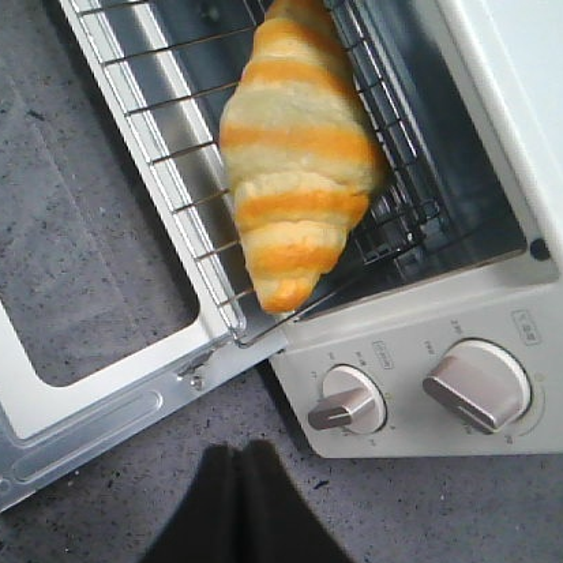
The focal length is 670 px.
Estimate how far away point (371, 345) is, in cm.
29.4
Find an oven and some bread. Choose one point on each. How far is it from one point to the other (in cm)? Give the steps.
Oven: pixel (495, 307), depth: about 24.4 cm
Bread: pixel (304, 162), depth: about 28.4 cm
Difference across the image: about 8.9 cm
Depth difference = 28.4 - 24.4 = 4.0 cm
Straight-line distance = sqrt(difference across the image^2 + depth difference^2) = sqrt(8.9^2 + 4.0^2) = 9.8 cm
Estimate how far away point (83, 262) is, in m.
0.34
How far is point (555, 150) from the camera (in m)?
0.23
